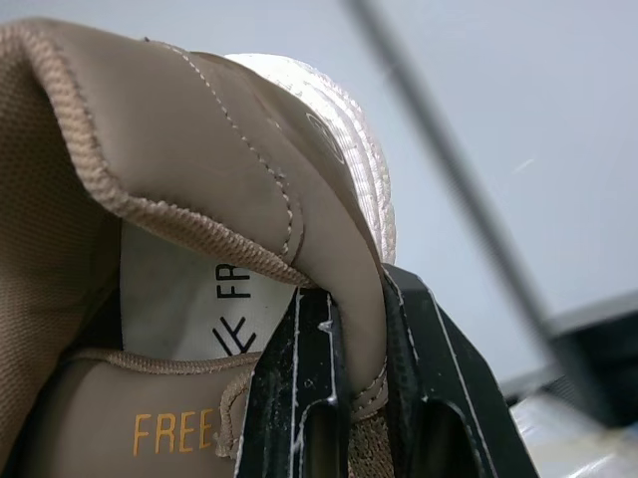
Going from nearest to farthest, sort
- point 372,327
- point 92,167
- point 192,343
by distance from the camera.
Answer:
point 92,167 → point 372,327 → point 192,343

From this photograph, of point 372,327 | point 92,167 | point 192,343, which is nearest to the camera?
point 92,167

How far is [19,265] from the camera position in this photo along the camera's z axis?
75 millimetres

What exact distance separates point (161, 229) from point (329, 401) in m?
0.037

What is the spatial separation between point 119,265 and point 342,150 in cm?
7.6

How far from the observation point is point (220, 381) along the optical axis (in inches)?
3.77

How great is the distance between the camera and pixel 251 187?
65 mm

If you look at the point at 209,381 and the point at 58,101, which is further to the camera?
the point at 209,381

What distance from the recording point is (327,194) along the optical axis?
7.3cm

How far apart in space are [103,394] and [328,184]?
0.075 meters

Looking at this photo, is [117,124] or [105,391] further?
[105,391]

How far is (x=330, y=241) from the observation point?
7.2 centimetres

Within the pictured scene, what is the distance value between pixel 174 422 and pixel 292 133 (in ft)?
0.233

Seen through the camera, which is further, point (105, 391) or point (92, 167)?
point (105, 391)

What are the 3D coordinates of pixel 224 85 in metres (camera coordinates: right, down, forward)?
(-0.016, -0.027, 0.068)

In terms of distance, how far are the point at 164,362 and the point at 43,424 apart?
0.094 feet

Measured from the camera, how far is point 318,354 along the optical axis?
2.57 inches

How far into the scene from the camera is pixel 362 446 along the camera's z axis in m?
0.080

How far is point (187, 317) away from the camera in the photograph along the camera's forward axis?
0.112 meters

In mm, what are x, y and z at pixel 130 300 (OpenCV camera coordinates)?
(-54, 17, 112)

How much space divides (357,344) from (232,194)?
36 mm

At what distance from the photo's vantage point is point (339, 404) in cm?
6.1

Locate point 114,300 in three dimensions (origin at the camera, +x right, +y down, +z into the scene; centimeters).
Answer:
(-5.8, 1.7, 11.1)
